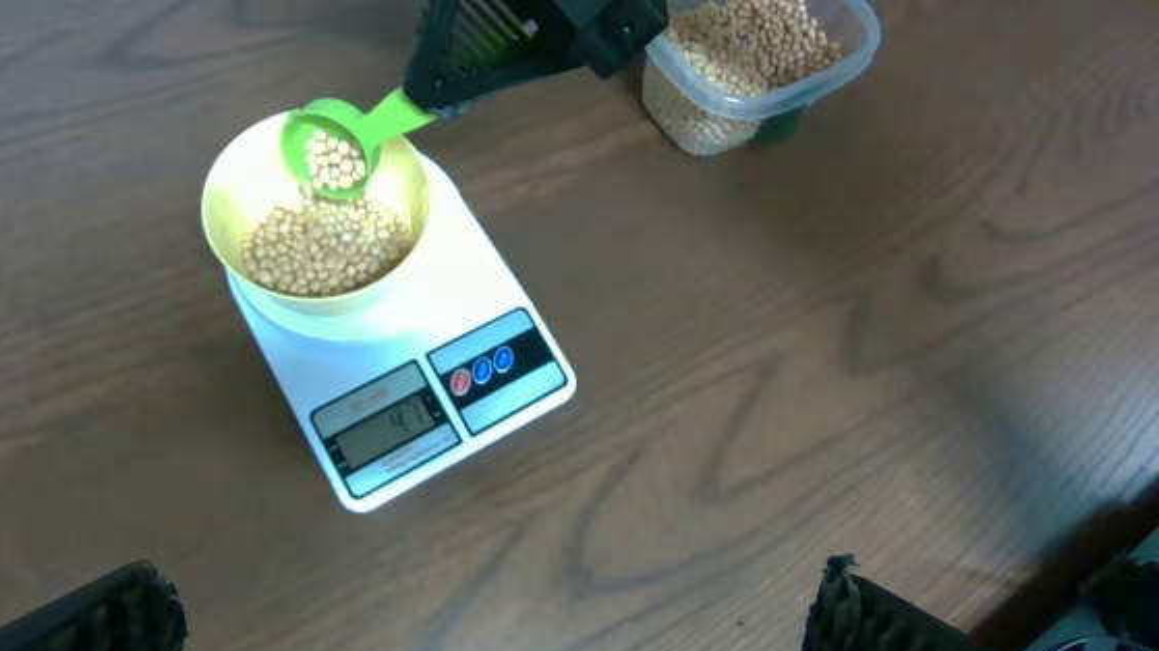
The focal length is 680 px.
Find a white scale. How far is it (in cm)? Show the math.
Location: (415, 376)
Opposite edges: (288, 401), (508, 272)
Size in pixels = √((508 − 288)² + (401 − 272)²) = 255 px
True size ≈ 14.9 cm
Distance = focal length × true size / size in pixels = 680 × 14.9 / 255 = 39.7 cm
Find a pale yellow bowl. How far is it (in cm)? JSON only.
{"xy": [249, 183], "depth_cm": 37.4}
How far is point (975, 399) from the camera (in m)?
0.435
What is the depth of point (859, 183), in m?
0.494
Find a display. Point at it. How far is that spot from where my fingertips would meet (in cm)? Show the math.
Where the fingertips would meet: pixel (494, 613), depth ≈ 9.5 cm
Display: pixel (401, 421), depth ≈ 37.4 cm
Forward = object depth − fingertip depth = 37.4 − 9.5 = 27.9 cm
Right of the fingertips ≈ -5.4 cm
Down from the fingertips ≈ -0.8 cm
Straight-line distance = √(forward² + right² + down²) = √(27.9² + (-5.4)² + (-0.8)²) = 28.4 cm
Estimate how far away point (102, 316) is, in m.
0.397
